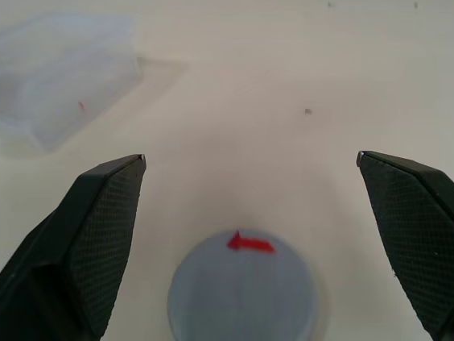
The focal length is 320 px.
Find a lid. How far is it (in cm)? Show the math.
Pixel: (242, 285)
Opposite edges: (171, 284), (315, 284)
Apparent size = 315 - 171 = 144 px
Actual size ≈ 5.1 cm
Depth = focal length × actual size / apparent size = 320 × 5.1 / 144 = 11.3 cm
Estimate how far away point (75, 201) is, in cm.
6.7
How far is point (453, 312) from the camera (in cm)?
6.1
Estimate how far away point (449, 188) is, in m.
0.070
